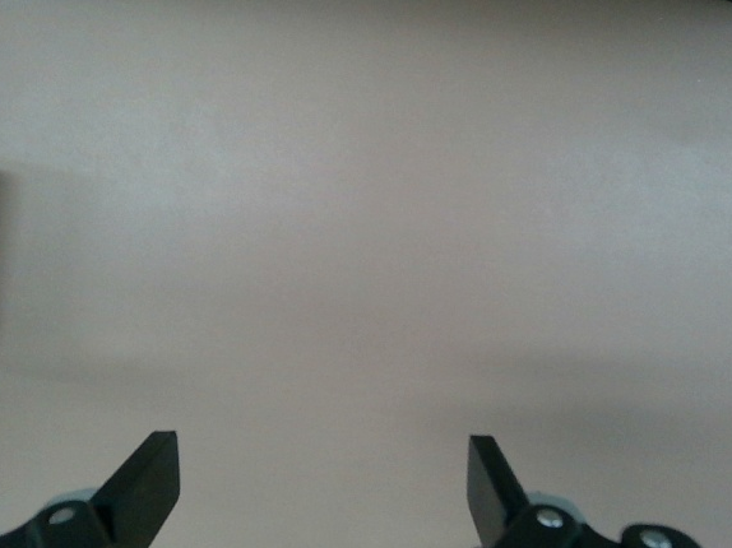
Query: Let me know the depth of the surface at (583, 210). In mm, please. Reply in plain English.
Result: I'd estimate 562mm.
Query: Compute the norm of the vector from the surface at (307, 365) to the surface at (469, 175). In mm, please. Reply in plain English.
Result: Straight line: 289mm.
Query: Where along the depth axis is the surface at (307, 365), counting from the camera, in mm? Reply in plain English.
Result: It's about 582mm away.
Query: What's the depth to the surface at (207, 261), in mm? Reply in plain English.
Result: 574mm.
Query: How far is the surface at (398, 479) away from the surface at (583, 210), in mm? Reply in plain English.
Result: I get 382mm.
Query: How far back from the lens is the surface at (469, 175), in mm? Reply in plain English.
Result: 560mm or so.
Query: Please report the distance between the lens and the surface at (398, 479). In mm, please. Reply in plain English.
Result: It's about 592mm away.
